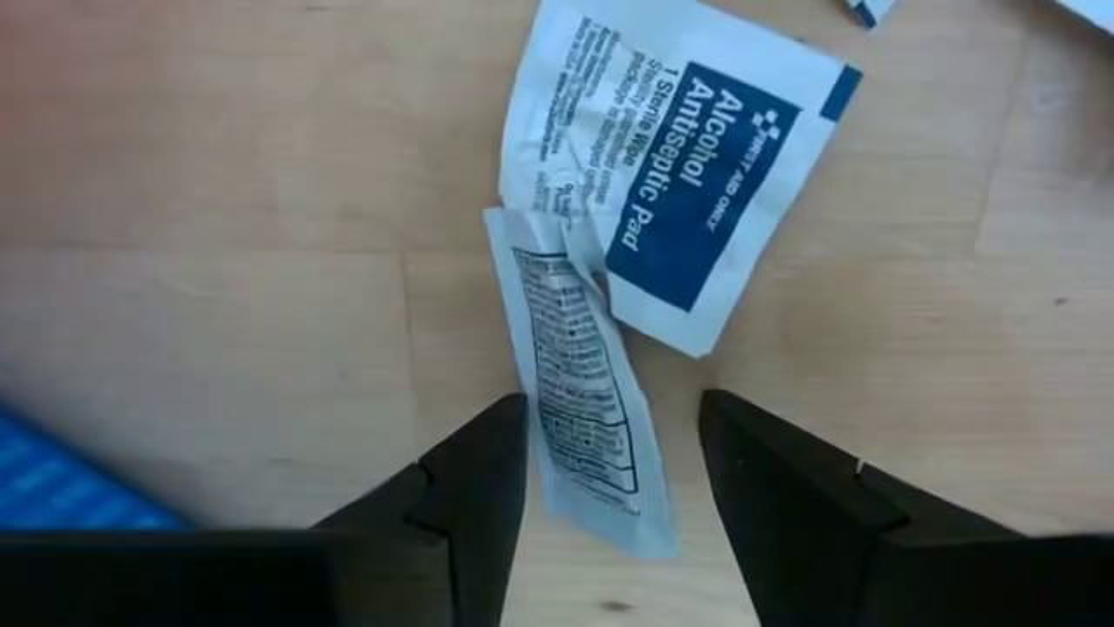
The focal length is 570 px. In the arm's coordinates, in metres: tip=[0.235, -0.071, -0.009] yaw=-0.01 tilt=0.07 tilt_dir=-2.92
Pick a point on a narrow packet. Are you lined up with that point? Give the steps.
Narrow packet: pixel (583, 392)
Going straight down, the gripper lands at: (612, 412)
Error right in the picture ≈ -0.005 m
Error up in the picture ≈ 0.007 m
Picture right, in the arm's axes = (cos(yaw), sin(yaw)) = (cos(-0.01), sin(-0.01)) = (1.000, -0.010)
Picture up, in the arm's axes = (-sin(yaw), cos(yaw)) = (0.010, 1.000)
Move = error right × picture right + error up × picture up = -0.005 × (1.000, -0.010) + 0.007 × (0.010, 1.000) = (-0.005, 0.007) m
Target = tip + move = (0.235, -0.071) + (-0.005, 0.007) = (0.230, -0.064) m
Distance to move = √((-0.005)² + 0.007²) = 0.009 m
Lined up (within 0.02 m)? 0.009 < 0.02, so yes
